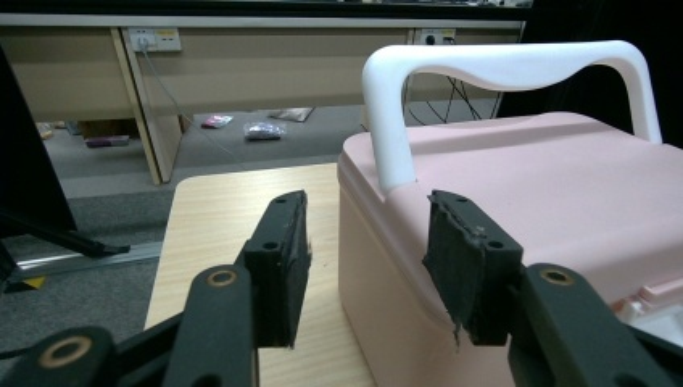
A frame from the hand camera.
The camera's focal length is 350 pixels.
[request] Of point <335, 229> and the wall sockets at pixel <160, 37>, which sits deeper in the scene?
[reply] the wall sockets at pixel <160, 37>
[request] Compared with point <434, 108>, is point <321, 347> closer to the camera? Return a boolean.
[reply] true
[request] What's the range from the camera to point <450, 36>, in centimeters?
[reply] 153.9 cm
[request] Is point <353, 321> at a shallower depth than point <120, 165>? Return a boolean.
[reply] true
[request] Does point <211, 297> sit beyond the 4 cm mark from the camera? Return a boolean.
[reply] true
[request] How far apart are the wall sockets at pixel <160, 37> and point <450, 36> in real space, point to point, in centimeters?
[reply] 118.9 cm
